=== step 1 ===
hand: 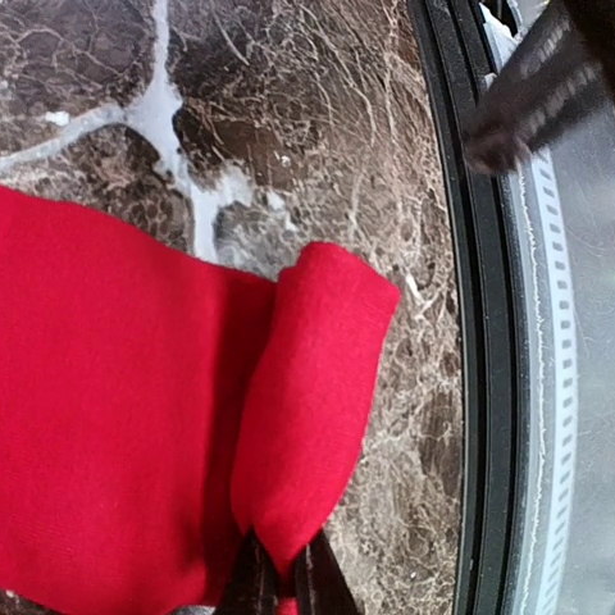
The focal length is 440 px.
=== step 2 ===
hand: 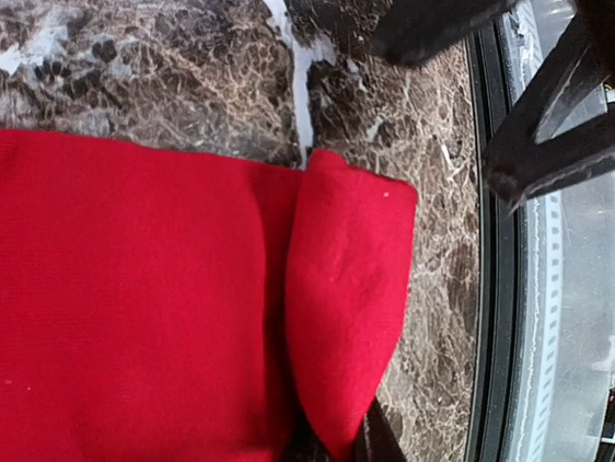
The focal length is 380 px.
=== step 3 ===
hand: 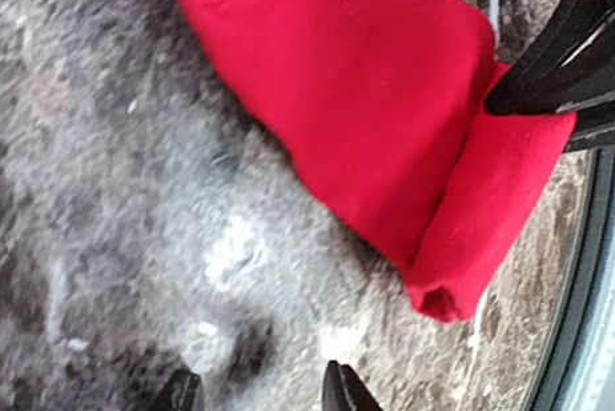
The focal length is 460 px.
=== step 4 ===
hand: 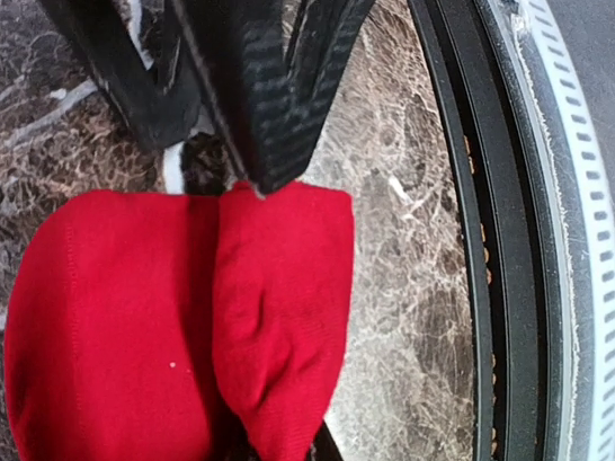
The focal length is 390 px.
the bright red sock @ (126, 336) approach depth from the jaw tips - 0.006 m
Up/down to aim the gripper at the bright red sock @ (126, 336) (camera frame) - up
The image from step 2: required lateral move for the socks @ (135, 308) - left
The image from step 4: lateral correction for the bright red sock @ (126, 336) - left: 0.038 m
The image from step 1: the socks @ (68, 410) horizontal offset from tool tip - left: 0.039 m
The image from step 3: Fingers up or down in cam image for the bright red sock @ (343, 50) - up
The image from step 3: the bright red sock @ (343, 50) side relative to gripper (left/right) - right
